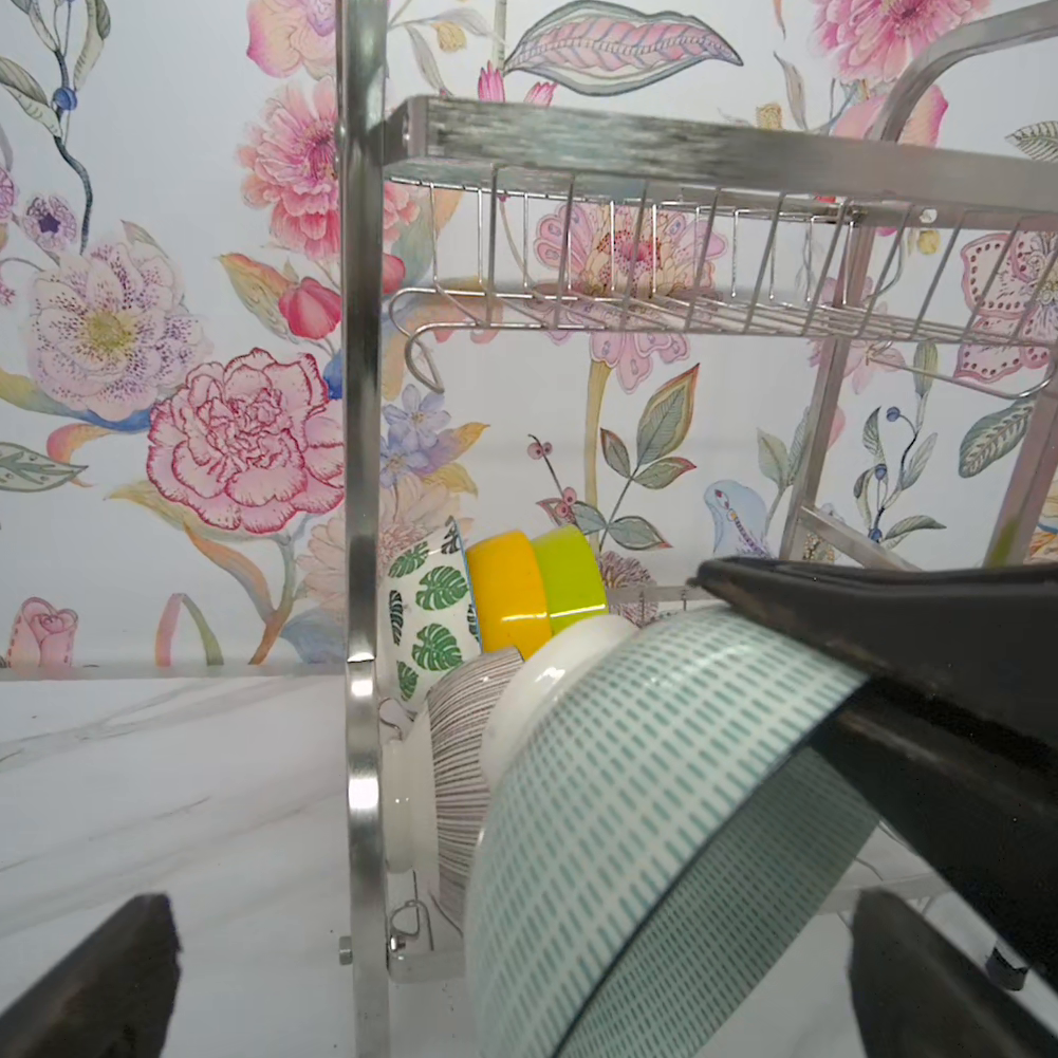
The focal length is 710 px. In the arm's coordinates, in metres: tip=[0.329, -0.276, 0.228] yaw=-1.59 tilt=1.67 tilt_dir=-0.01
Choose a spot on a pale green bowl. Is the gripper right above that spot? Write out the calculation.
Pale green bowl: at (641, 831)
Going straight down, the gripper lands at: (502, 1005)
Offset right in the image ~ 0.016 m
Offset up in the image ~ 0.004 m
Image right, in the arm's axes = (cos(yaw), sin(yaw)) = (cos(-1.59), sin(-1.59)) = (-0.019, -1.000)
Image up, in the arm's axes = (-sin(yaw), cos(yaw)) = (1.000, -0.019)
Move = offset right * image right + offset up * image up = 0.016 * (-0.019, -1.000) + 0.004 * (1.000, -0.019) = (0.004, -0.016) m
Target = tip + move = (0.329, -0.276) + (0.004, -0.016) = (0.333, -0.292) m
Length of the move = sqrt(0.004**2 + (-0.016)**2) = 0.016 m
Lined up (within 0.02 m)? 0.016 < 0.02, so yes
